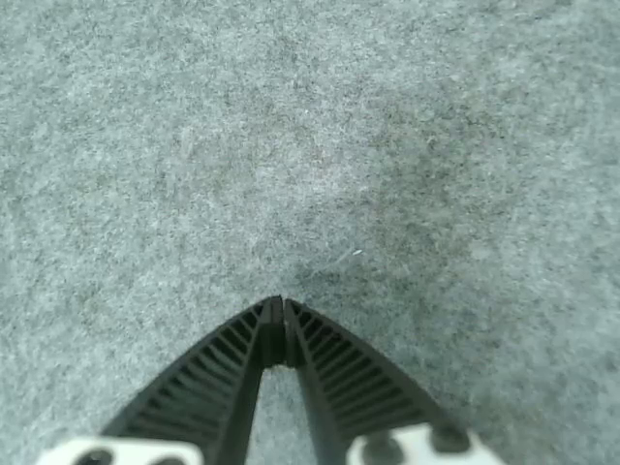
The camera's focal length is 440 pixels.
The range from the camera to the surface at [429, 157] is 6.8 inches.
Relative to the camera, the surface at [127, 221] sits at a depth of 7.0 inches.
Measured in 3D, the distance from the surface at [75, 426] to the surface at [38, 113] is 5.4 inches.
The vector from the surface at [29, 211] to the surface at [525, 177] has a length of 7.9 inches.
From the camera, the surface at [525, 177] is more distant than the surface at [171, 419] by 3.4 inches.
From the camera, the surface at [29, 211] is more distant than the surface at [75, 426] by 1.1 inches.
